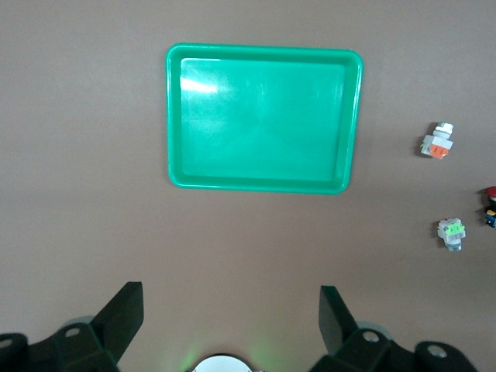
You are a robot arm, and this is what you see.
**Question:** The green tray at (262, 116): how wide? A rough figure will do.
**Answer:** Roughly 34cm.

